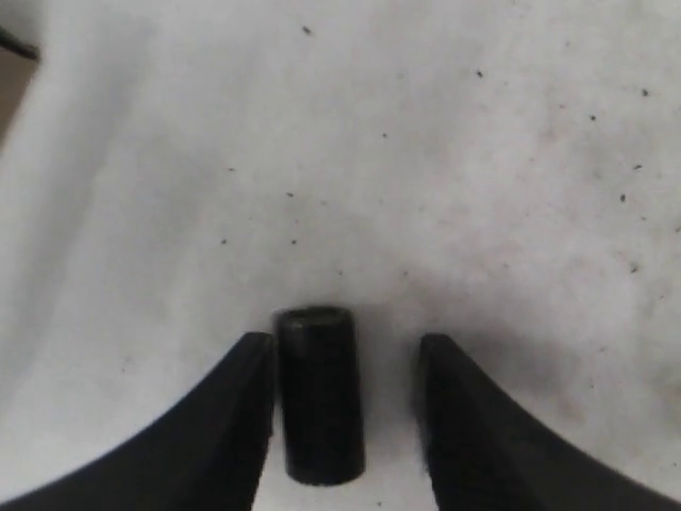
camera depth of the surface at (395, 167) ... 12.8 cm
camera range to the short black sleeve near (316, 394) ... 11.4 cm
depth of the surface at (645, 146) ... 12.3 cm
